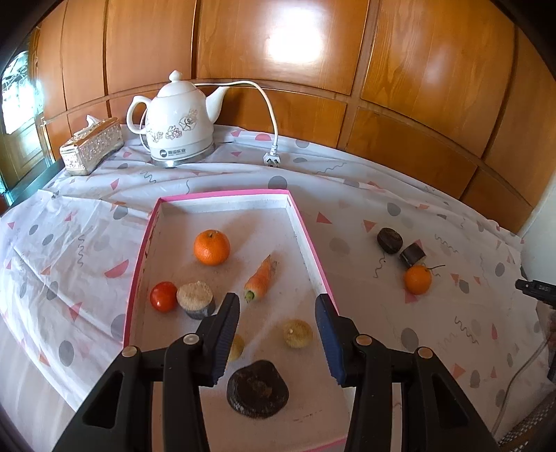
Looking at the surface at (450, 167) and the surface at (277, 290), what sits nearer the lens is the surface at (277, 290).
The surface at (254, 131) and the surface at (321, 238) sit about 0.340 metres from each other.
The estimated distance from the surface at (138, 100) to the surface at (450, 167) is 0.749 metres.
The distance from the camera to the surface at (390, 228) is 0.302 metres.
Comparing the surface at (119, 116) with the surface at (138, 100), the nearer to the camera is the surface at (138, 100).
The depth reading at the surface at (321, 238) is 0.286 metres.
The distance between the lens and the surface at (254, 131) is 0.467 metres.
